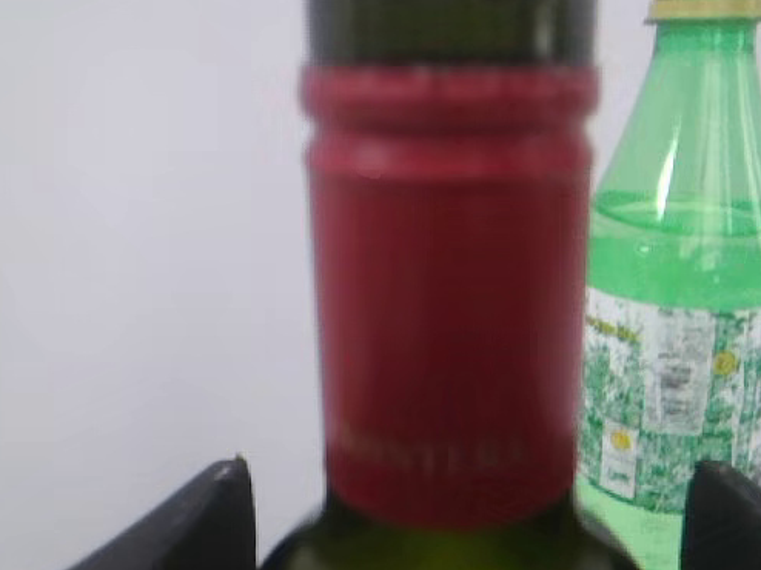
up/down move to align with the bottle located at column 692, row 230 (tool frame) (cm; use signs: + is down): -2.7
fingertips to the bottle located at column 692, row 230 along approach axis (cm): 8.6
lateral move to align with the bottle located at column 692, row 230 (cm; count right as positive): +5.8
